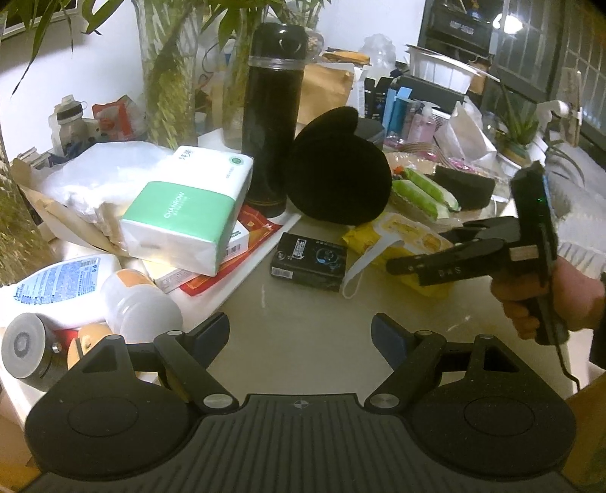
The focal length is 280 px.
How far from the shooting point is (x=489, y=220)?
27.5cm

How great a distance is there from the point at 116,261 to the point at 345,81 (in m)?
0.372

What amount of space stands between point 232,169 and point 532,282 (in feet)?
1.031

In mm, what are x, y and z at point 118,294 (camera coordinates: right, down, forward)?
(-133, 31, 174)

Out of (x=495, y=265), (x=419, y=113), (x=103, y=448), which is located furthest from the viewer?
(x=419, y=113)

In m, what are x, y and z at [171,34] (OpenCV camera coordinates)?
(-0.155, -0.261, 0.235)

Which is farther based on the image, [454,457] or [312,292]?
[312,292]

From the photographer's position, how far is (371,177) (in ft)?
0.920

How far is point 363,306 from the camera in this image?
281 mm

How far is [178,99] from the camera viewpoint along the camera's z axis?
0.989 feet

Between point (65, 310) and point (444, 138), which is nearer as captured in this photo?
point (65, 310)

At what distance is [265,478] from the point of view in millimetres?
37

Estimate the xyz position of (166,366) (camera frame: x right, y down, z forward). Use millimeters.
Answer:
(-41, 35, 75)

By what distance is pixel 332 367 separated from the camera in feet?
0.742

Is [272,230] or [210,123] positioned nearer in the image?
[272,230]

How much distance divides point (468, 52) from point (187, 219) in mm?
1440

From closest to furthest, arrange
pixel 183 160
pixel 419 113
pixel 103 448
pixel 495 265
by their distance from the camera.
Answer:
pixel 103 448, pixel 495 265, pixel 183 160, pixel 419 113

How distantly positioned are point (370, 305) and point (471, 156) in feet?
1.887

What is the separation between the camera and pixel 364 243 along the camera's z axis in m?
0.311

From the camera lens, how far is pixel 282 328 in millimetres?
249

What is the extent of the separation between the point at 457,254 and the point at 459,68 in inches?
29.88

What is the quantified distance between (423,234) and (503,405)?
0.288 metres

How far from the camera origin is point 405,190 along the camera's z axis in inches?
16.95
